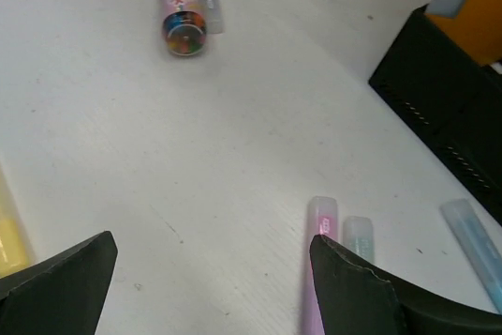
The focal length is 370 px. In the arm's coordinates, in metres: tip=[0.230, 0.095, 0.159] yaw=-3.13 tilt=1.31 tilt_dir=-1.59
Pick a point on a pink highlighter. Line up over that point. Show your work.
Pink highlighter: pixel (322, 222)
Where the gripper would land: (202, 301)
Gap right in the image: about 0.097 m
Gap up in the image: about 0.062 m
Image right, in the arm's axes = (cos(yaw), sin(yaw)) = (cos(-3.13), sin(-3.13)) = (-1.000, -0.012)
Image up, in the arm's axes = (-sin(yaw), cos(yaw)) = (0.012, -1.000)
Move = gap right * image right + gap up * image up = 0.097 * (-1.000, -0.012) + 0.062 * (0.012, -1.000) = (-0.096, -0.063) m
Goal = tip + move = (0.230, 0.095) + (-0.096, -0.063) = (0.134, 0.032) m
Length of the move = sqrt((-0.096)^2 + (-0.063)^2) = 0.115 m
Lined up already (within 0.02 m)? 0.115 >= 0.02, so no
